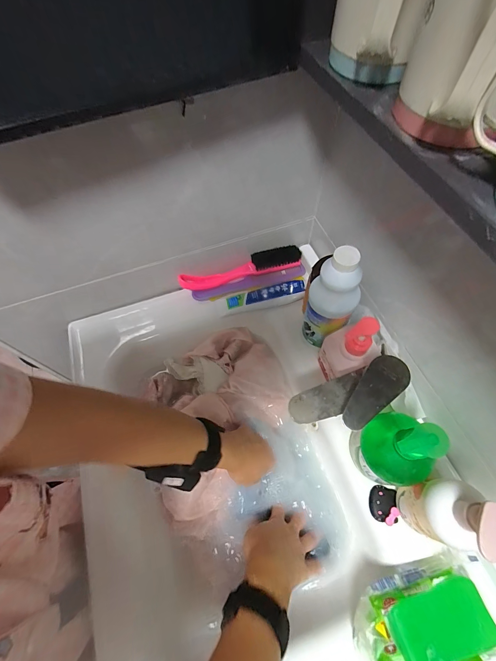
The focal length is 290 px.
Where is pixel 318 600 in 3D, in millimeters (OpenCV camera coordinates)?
(89, 343, 372)

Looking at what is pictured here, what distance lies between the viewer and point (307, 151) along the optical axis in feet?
1.280

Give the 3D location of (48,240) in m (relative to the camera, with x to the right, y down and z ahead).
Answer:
(-0.258, -0.117, 0.378)

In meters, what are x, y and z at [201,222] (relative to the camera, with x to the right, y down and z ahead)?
(-0.070, -0.162, 0.440)

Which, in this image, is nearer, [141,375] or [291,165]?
[291,165]

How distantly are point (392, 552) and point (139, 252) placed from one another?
570mm

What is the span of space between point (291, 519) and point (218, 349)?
0.286 meters

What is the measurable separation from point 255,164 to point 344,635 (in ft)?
1.861

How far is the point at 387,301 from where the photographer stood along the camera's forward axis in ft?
1.349

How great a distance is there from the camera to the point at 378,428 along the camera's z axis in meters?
0.418

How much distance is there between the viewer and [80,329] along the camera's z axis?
1.709 ft

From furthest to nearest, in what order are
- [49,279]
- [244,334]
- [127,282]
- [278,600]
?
[244,334]
[127,282]
[49,279]
[278,600]

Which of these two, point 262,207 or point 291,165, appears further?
point 262,207

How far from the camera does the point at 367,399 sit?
0.309 m

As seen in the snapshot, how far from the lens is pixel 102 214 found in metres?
0.369

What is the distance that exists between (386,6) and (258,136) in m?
0.192

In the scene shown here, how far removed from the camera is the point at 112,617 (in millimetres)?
347

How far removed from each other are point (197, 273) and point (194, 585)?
46.6 centimetres

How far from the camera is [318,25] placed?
0.837 feet

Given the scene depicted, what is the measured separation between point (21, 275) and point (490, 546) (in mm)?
597

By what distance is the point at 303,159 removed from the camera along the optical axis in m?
0.400

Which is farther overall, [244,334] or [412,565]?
[244,334]

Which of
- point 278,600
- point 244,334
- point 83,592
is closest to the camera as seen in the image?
point 278,600
